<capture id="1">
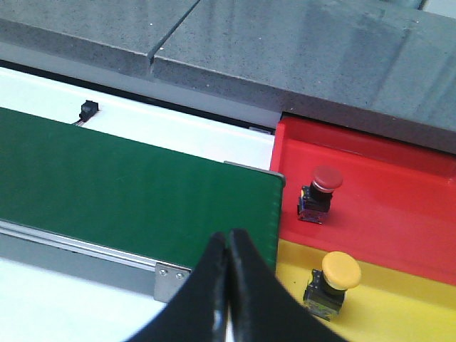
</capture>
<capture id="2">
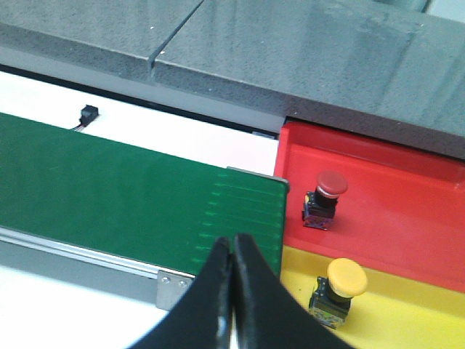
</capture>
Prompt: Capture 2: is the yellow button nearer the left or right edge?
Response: right

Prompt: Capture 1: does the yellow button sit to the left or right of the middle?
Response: right

